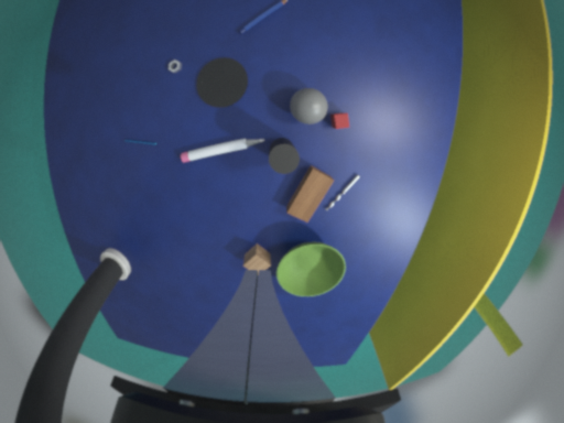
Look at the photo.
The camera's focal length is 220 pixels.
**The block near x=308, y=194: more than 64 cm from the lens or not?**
nope

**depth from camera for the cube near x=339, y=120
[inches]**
12.6 in

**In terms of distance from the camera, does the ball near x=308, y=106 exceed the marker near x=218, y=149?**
nope

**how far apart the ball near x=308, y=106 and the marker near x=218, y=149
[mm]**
159 mm

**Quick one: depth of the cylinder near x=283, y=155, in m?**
0.290 m

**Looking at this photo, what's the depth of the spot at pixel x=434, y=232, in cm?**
58.0 cm

